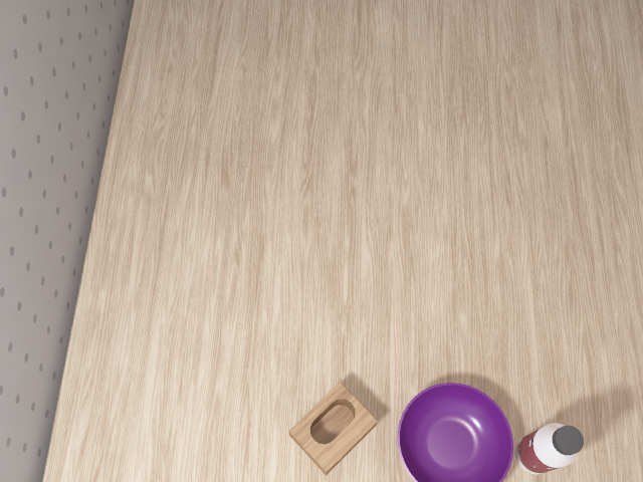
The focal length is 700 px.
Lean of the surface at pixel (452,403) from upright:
51°
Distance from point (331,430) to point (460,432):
16.3 cm
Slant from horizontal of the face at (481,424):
35°
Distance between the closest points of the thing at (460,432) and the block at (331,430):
2.6 cm
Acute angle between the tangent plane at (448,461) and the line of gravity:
90°
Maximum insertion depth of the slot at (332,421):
4.0 cm
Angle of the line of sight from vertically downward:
23°
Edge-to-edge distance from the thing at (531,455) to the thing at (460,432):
1.1 cm
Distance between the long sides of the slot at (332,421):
3.3 cm
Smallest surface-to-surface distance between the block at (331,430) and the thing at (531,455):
17.6 cm
